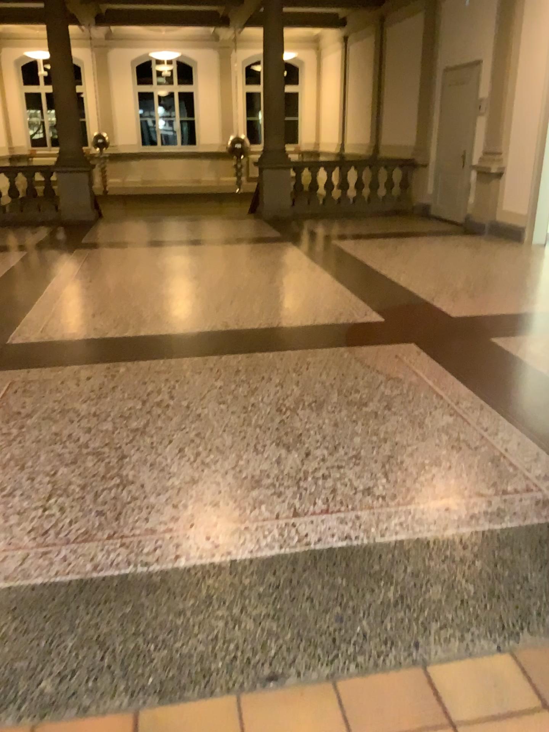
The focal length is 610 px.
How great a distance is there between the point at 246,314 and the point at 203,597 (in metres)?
3.12

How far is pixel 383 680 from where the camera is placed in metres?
1.59

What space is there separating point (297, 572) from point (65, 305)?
3.56 m

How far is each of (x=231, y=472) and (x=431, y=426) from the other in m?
1.04

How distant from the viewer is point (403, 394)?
3340 millimetres

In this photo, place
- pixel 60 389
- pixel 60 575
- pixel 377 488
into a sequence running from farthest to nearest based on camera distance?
pixel 60 389
pixel 377 488
pixel 60 575

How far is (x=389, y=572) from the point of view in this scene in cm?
200

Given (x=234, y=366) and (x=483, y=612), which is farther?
(x=234, y=366)

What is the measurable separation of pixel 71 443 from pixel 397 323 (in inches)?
103

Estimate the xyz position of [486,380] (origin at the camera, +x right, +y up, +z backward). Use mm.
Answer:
(1217, -128, -3492)

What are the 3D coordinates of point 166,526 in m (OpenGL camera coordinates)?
(-0.39, -0.62, -2.24)

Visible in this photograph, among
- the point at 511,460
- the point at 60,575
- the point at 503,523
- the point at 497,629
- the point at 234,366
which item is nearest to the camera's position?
the point at 497,629

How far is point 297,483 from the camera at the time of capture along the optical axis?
250 centimetres

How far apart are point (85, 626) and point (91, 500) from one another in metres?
0.68

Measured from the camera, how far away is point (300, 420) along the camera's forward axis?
306 centimetres

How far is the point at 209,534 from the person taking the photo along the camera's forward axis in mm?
2191

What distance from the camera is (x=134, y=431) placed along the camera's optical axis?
2.94 meters

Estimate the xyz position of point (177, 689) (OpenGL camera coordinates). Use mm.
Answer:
(-249, -858, -1582)

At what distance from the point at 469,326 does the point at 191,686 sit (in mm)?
3461

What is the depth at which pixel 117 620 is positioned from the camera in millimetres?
1803

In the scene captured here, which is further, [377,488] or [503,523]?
[377,488]

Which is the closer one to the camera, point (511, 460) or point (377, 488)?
point (377, 488)

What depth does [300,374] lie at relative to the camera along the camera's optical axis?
11.9ft
